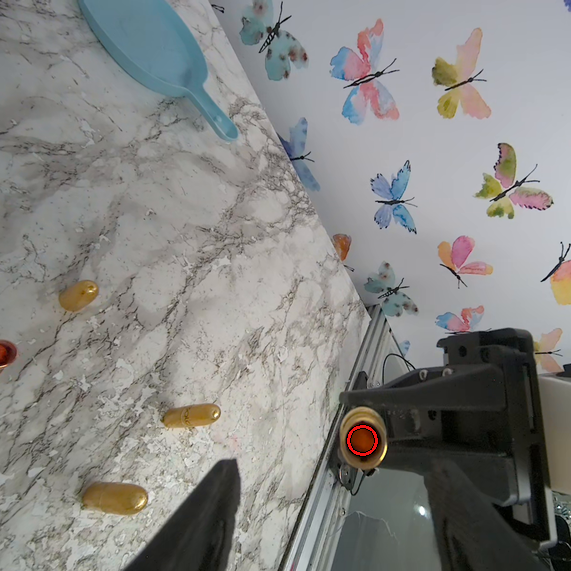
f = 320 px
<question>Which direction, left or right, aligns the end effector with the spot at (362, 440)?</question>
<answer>right</answer>
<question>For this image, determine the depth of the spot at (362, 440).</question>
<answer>approximately 0.126 metres</answer>
